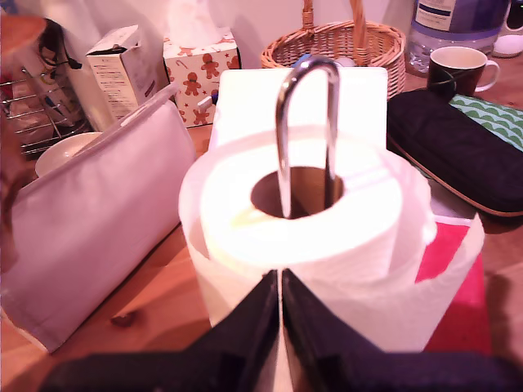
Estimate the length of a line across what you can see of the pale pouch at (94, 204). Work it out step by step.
True size ≈ 12.9 cm
Edges: (57, 168), (146, 254)
Apparent size = √((146 - 57)² + (254 - 168)²) = 124 px
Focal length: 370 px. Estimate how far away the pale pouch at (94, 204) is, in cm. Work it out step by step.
Distance = focal length · true size / apparent size = 370 · 12.9 / 124 = 38.5 cm
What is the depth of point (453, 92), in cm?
57.7
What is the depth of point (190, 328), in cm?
36.1
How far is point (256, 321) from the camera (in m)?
0.093
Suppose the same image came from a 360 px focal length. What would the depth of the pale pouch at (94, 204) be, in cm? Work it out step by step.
Distance = focal length · true size / apparent size = 360 · 12.9 / 124 = 37.5 cm
